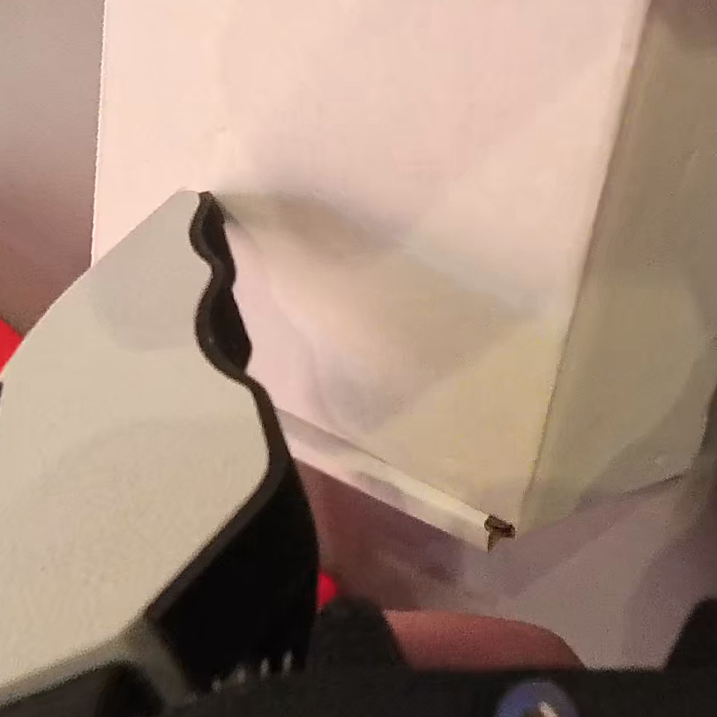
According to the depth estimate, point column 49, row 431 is 8.9 cm from the camera.
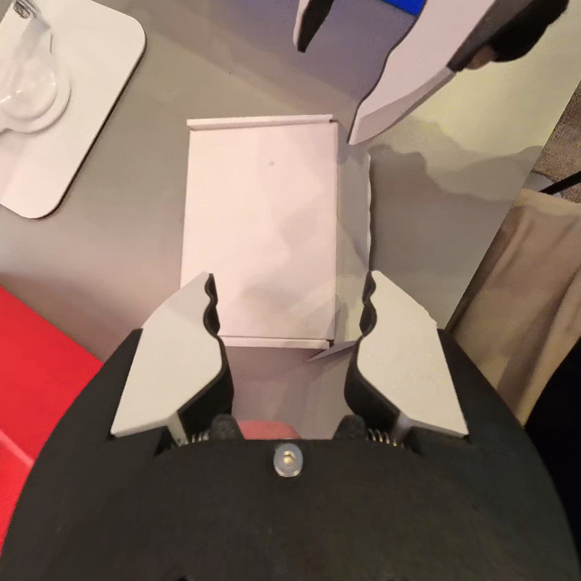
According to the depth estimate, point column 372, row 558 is 3.8 cm from the camera.
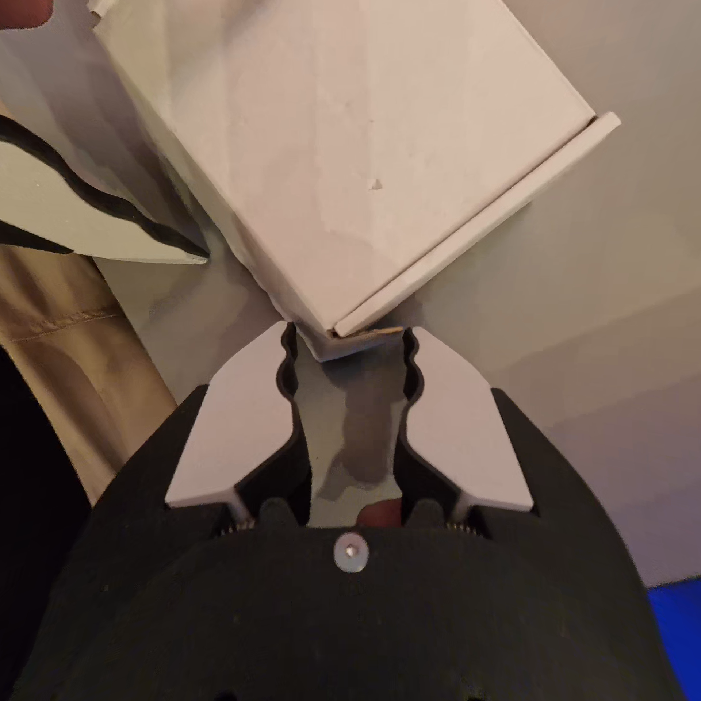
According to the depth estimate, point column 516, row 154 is 9.1 cm from the camera.
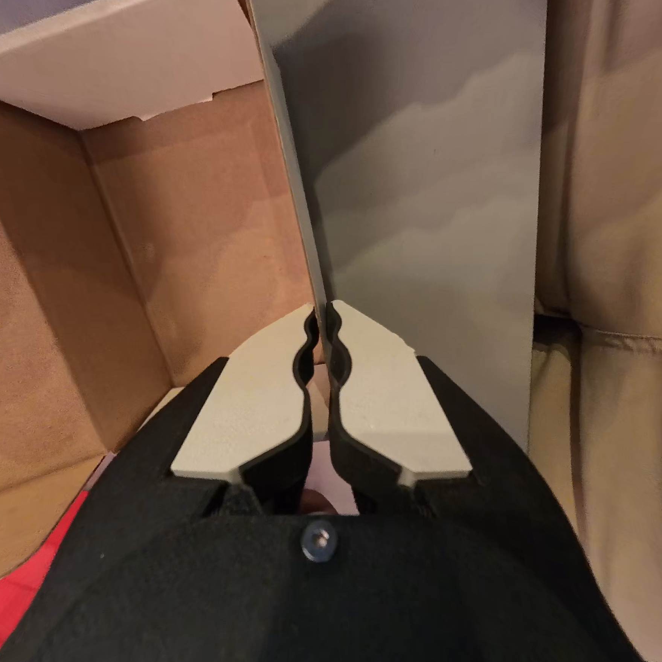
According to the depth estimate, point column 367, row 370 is 8.9 cm from the camera.
